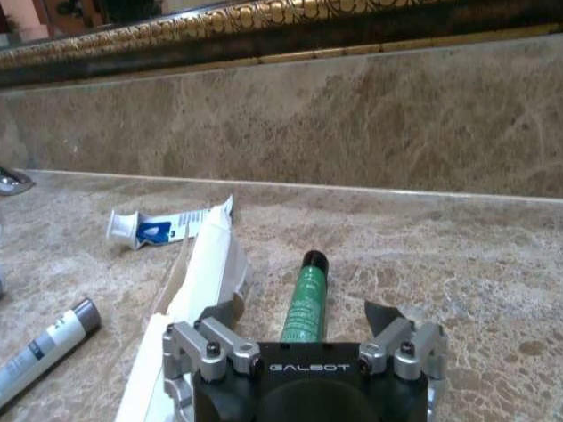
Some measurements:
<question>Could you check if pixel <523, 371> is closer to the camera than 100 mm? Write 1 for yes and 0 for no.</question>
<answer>0</answer>
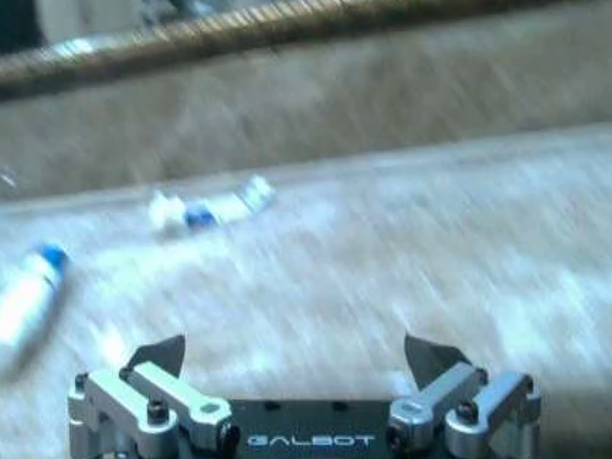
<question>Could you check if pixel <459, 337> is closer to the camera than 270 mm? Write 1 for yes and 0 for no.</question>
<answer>0</answer>
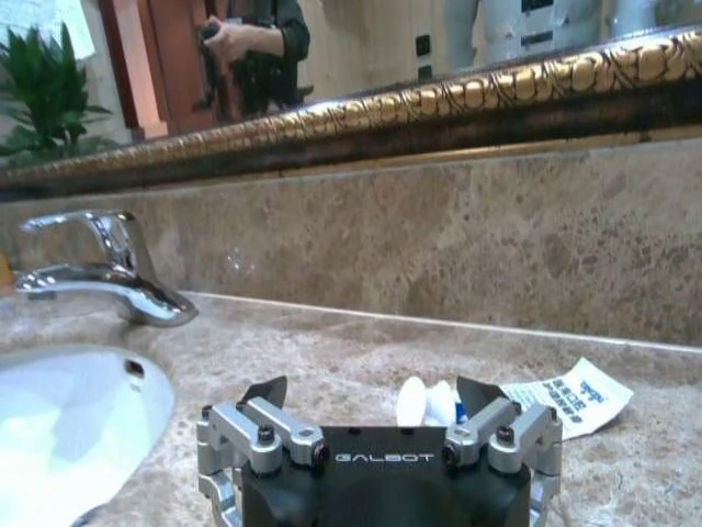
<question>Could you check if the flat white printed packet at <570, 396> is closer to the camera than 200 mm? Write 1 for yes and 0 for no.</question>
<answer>0</answer>
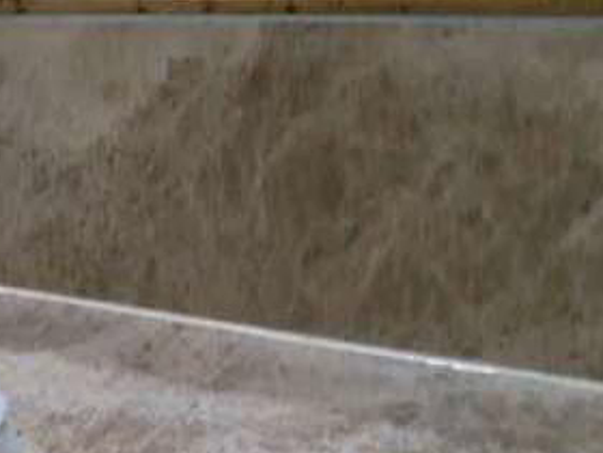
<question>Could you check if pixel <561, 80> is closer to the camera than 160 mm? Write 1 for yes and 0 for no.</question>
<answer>0</answer>
